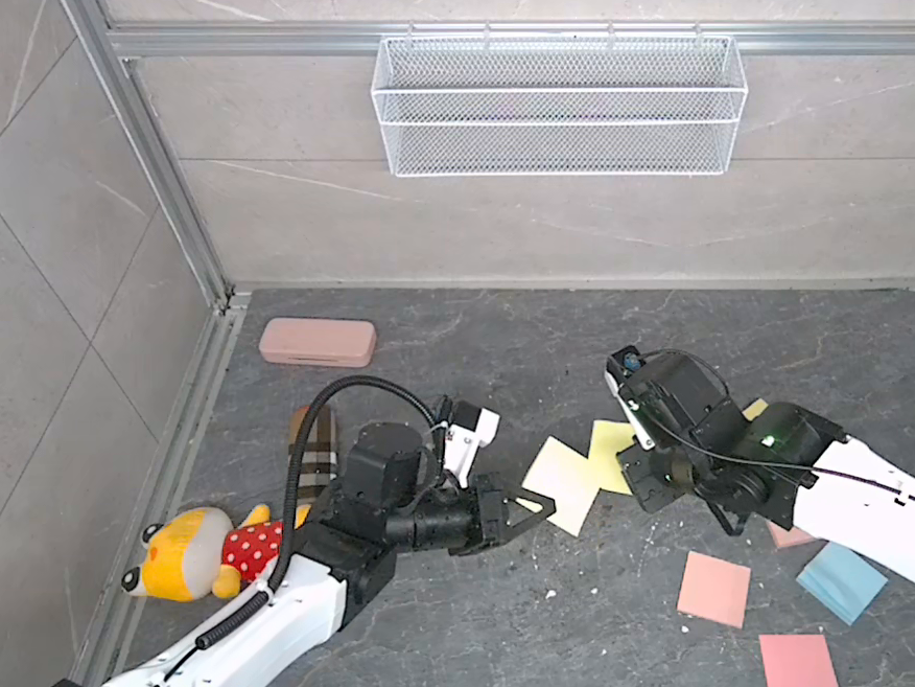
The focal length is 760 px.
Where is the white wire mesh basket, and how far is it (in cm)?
(611, 115), 90.2 cm
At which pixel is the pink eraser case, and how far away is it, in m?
(347, 343), 1.132 m
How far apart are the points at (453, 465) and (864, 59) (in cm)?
73.3
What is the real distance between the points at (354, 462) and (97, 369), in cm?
51.7
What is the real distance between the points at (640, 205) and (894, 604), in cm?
63.9
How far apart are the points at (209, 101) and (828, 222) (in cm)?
91.4
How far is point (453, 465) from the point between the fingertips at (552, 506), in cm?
11.3
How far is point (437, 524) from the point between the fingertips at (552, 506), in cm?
13.5
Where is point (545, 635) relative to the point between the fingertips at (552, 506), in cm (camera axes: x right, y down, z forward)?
-0.7, 16.7, 9.1
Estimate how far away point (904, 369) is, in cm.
113.5
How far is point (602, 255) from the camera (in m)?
1.22
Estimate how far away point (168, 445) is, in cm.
110.3
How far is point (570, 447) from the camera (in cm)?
80.5
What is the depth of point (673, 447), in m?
0.61
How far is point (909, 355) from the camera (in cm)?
115.8
